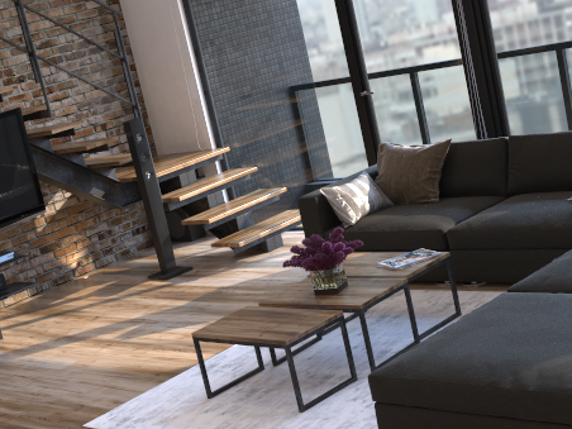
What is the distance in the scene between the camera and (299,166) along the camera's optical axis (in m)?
8.86

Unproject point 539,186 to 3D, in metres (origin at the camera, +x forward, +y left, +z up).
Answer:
(6.79, -1.48, 0.16)

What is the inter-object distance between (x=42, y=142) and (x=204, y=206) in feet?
4.64

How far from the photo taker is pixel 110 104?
8243 mm

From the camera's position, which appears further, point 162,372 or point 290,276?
point 290,276

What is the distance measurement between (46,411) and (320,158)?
352cm

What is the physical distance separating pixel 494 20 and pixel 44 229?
383cm

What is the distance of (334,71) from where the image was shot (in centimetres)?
836

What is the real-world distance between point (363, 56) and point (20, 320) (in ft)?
10.3

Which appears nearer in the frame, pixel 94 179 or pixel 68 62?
pixel 68 62

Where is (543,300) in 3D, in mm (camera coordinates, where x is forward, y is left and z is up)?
(4788, -1064, -361)

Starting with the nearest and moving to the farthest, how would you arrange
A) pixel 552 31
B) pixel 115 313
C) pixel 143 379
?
1. pixel 143 379
2. pixel 552 31
3. pixel 115 313

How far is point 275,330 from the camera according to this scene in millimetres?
5218

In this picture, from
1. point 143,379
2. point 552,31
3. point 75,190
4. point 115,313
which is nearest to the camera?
point 143,379

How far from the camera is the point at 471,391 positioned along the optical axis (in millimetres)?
4101

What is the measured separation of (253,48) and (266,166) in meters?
0.95

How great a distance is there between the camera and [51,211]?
8.97 meters

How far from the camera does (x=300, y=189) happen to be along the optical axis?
29.3 ft

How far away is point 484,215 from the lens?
6480 mm

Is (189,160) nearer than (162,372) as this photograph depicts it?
No

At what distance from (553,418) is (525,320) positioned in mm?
708

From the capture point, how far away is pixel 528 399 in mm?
3945

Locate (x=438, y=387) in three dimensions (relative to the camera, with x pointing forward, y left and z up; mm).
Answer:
(4199, -561, -643)
